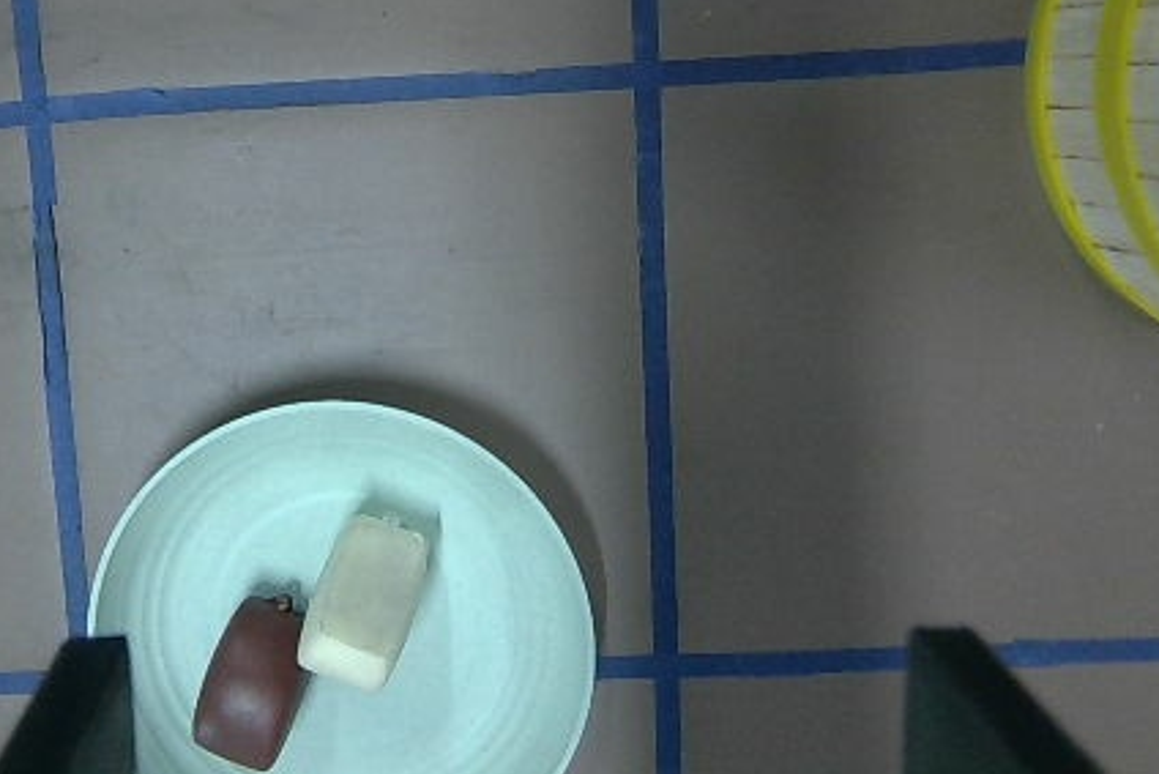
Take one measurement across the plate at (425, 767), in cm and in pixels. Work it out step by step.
True size ≈ 19.5 cm
Opposite edges: (99, 631), (591, 631)
Apparent size = 591 − 99 = 492 px
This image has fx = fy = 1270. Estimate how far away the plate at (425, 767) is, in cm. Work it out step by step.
Distance = focal length × true size / apparent size = 1270 × 19.5 / 492 = 50.3 cm
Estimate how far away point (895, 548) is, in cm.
50.4
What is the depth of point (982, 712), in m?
0.13
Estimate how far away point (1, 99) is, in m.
0.51
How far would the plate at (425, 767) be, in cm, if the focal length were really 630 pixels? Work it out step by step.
Distance = focal length × true size / apparent size = 630 × 19.5 / 492 = 25.0 cm
